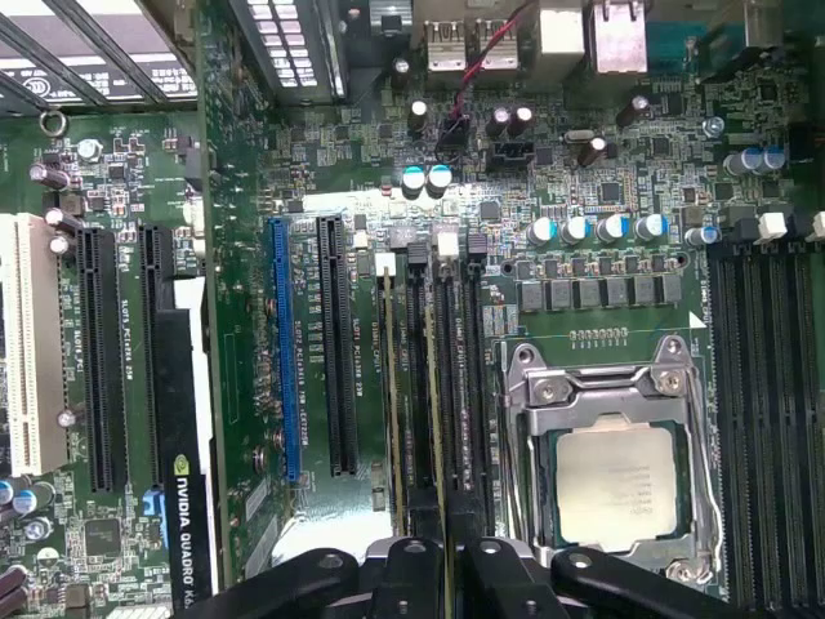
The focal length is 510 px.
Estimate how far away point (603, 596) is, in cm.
10.0
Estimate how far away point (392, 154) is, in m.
0.19
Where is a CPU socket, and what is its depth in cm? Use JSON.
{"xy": [612, 472], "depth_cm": 18.1}
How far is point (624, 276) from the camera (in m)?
0.19
